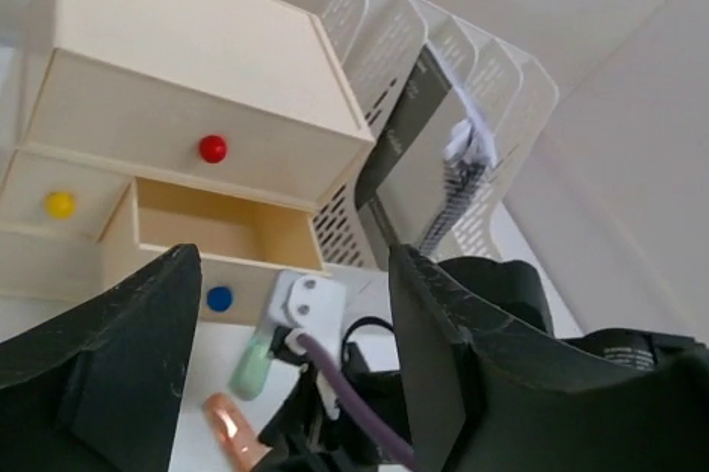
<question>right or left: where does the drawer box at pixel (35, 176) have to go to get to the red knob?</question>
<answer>right</answer>
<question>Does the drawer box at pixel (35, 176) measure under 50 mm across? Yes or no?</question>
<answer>no</answer>
